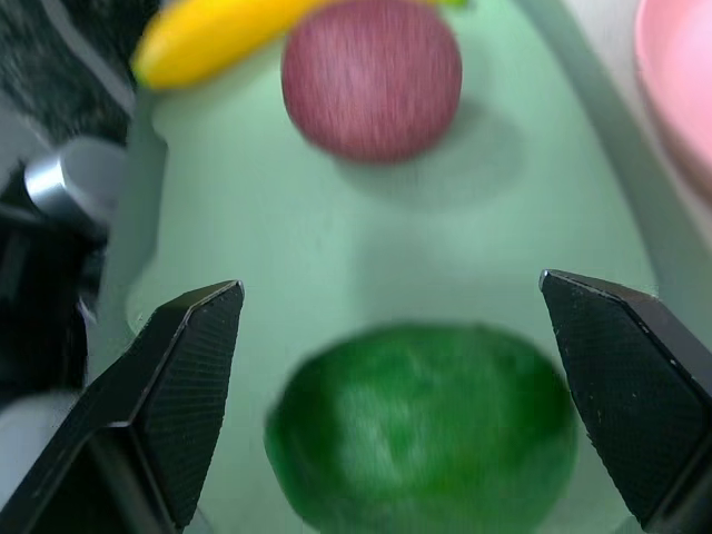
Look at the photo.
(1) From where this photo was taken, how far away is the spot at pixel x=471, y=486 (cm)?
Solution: 7.9
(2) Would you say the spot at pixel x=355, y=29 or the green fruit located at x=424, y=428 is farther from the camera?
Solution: spot at pixel x=355, y=29
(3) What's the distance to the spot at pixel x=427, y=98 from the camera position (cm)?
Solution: 13.8
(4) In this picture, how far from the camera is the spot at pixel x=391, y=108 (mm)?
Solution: 137
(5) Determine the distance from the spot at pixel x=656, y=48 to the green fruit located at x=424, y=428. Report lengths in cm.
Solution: 18.4
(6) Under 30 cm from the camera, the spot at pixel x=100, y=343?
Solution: Yes
